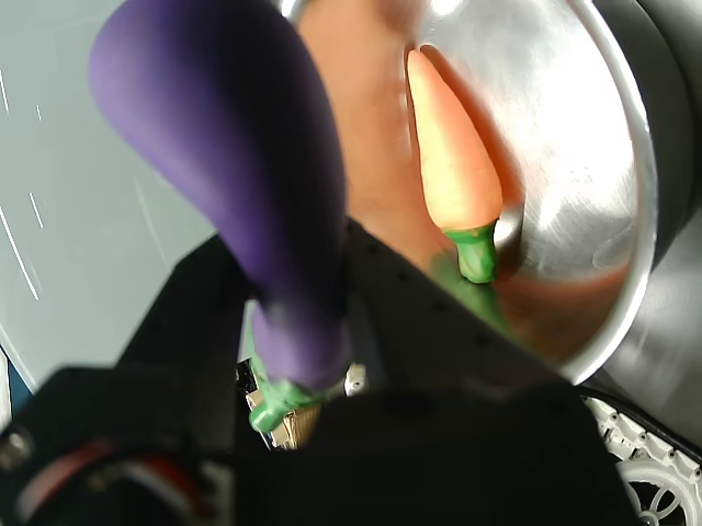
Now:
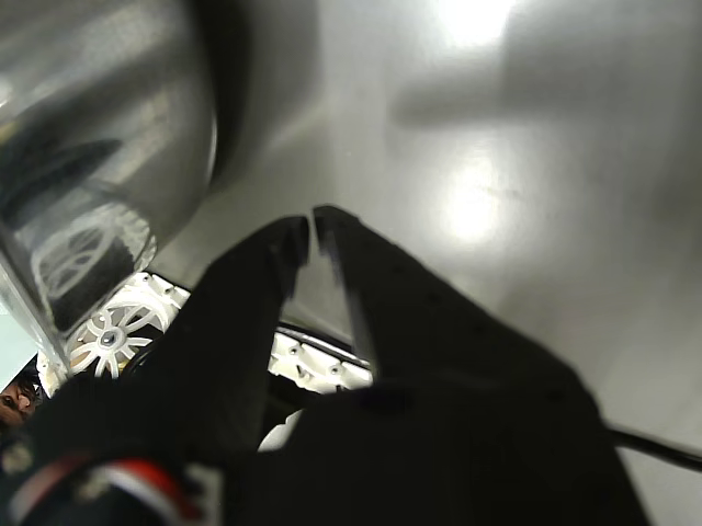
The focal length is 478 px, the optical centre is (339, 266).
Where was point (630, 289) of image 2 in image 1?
out of view
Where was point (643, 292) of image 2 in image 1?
out of view
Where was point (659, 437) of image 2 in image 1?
out of view
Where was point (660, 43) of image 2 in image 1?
out of view
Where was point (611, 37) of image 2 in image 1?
out of view
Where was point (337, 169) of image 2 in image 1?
out of view
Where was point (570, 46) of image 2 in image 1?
out of view
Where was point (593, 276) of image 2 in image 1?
out of view
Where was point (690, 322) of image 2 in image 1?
out of view
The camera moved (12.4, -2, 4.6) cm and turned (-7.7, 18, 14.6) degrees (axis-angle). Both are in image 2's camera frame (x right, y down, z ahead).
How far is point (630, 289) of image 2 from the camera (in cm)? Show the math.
Match in image 1: out of view, so can't triangulate
Depth by eye ≈ 11.9 cm
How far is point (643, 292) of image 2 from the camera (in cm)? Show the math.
Match in image 1: out of view, so can't triangulate
Depth by eye ≈ 11.6 cm
